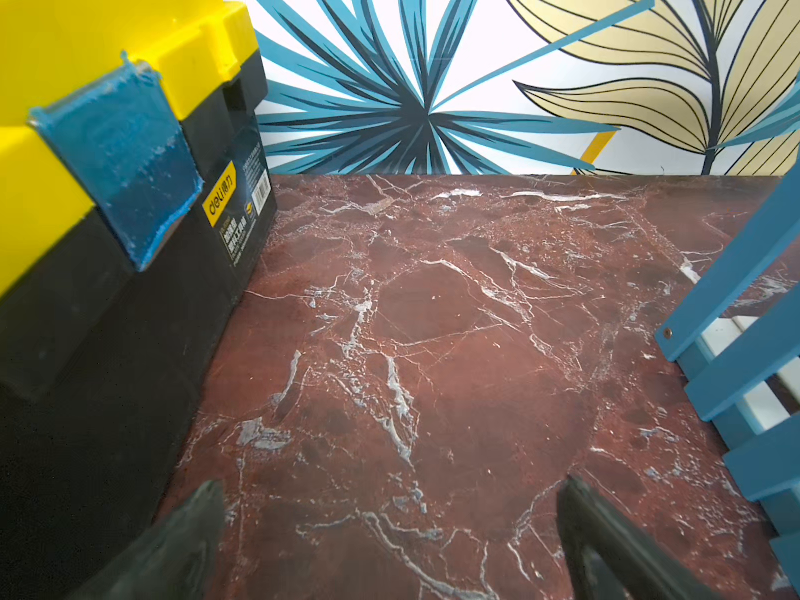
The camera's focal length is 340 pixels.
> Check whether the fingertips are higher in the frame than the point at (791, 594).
Yes.
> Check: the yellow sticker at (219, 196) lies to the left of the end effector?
Yes.
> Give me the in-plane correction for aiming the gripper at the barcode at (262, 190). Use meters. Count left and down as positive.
+0.112, -0.033
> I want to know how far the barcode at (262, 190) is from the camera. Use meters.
0.297
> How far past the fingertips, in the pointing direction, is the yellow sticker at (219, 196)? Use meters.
0.165
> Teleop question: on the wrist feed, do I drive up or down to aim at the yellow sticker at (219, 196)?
up
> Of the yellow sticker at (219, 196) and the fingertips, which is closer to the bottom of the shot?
The fingertips.
